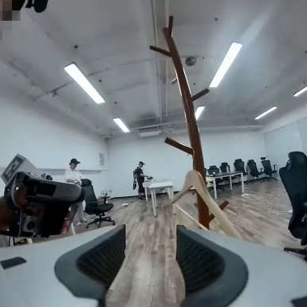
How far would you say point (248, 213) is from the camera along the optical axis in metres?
1.904

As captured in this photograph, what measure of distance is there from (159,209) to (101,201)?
1631 mm

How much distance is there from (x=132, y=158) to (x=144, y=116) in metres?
1.993

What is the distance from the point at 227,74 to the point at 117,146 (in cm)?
510.3

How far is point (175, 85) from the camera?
320.7 centimetres

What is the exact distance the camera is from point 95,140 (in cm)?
471.5

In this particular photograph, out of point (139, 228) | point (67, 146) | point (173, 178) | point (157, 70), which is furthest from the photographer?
point (173, 178)

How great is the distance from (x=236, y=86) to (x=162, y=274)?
15.700 feet

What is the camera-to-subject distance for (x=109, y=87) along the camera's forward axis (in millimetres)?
2880

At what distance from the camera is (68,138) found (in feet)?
10.242

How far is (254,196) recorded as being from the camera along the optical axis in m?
2.765

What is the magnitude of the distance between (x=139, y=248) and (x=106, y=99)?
3712 mm

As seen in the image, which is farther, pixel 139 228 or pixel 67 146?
pixel 67 146

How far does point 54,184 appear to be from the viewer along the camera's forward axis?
0.167m

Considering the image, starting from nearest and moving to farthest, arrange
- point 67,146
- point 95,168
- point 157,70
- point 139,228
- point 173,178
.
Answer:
point 139,228 < point 157,70 < point 67,146 < point 95,168 < point 173,178

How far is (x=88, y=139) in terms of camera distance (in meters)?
4.202

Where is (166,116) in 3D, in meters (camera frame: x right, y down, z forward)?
(0.526, -1.525, 4.918)

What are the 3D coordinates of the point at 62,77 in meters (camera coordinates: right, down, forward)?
(-1.812, -1.563, 1.880)

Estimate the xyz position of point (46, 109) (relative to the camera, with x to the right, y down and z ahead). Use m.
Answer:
(-2.664, -1.168, 2.377)

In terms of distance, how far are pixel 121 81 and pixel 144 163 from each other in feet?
11.037

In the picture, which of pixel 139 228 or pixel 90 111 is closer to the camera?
pixel 139 228

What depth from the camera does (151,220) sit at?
8.282 ft

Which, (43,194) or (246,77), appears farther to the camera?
(246,77)
